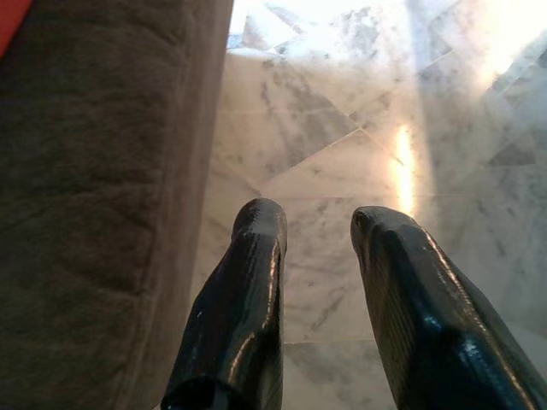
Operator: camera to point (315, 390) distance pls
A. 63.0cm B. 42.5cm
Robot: A. 63.0cm
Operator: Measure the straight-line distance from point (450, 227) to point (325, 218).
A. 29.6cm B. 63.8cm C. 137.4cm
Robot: A. 29.6cm
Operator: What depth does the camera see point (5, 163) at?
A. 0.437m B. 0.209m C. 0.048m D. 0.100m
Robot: B. 0.209m
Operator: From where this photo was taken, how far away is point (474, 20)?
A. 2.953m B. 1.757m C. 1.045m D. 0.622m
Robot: C. 1.045m
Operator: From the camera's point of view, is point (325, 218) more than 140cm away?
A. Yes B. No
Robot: B. No
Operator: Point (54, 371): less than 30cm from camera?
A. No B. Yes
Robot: B. Yes
